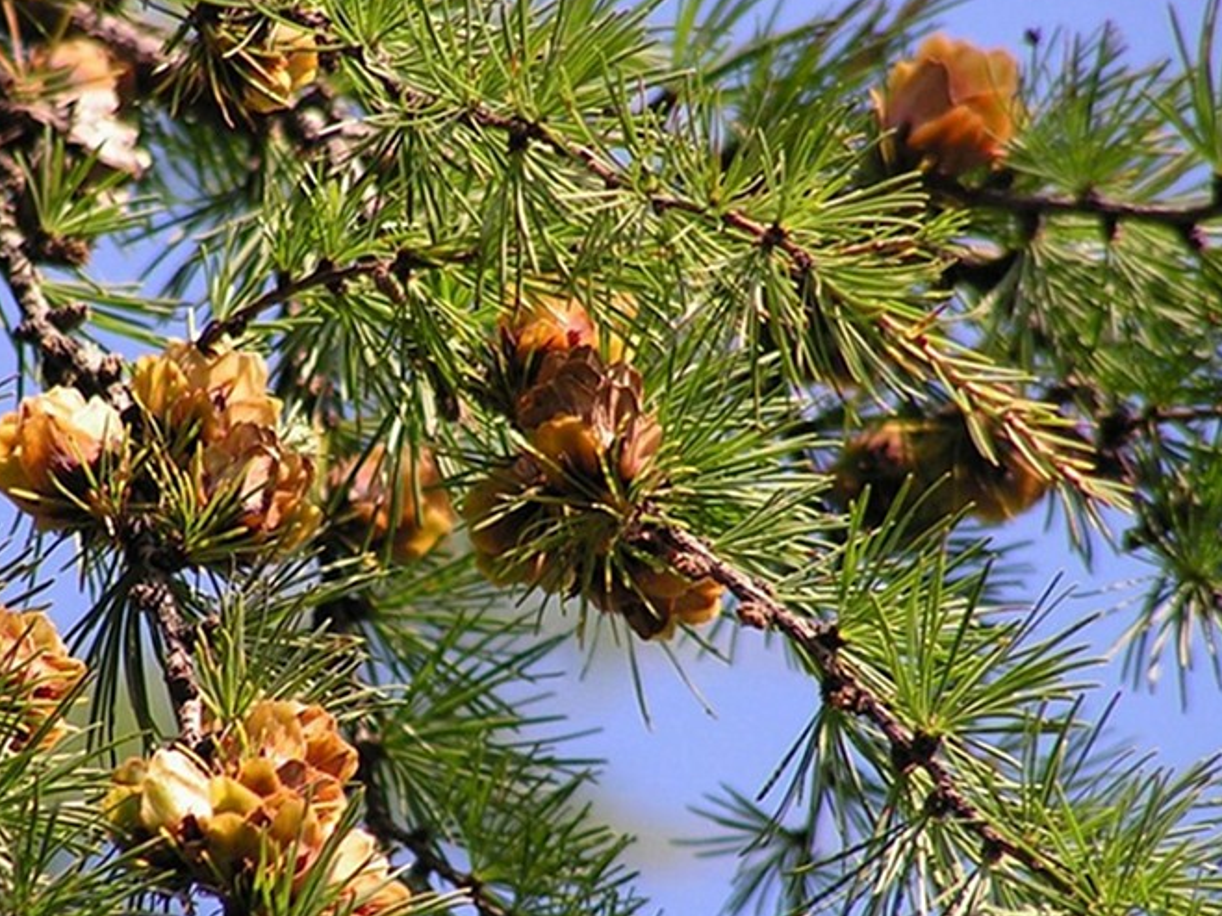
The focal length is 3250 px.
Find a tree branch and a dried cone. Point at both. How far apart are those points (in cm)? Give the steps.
Tree branch: at (10, 229), depth ≈ 50.9 cm
Dried cone: at (935, 471), depth ≈ 52.6 cm
Difference across the image ≈ 15.3 cm
Depth difference = 52.6 - 50.9 = 1.7 cm
Total distance = √(difference across the image² + depth difference²) = √(15.3² + 1.7²) = 15.4 cm
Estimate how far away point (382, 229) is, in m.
0.474
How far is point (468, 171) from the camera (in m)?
0.462
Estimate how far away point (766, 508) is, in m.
0.452
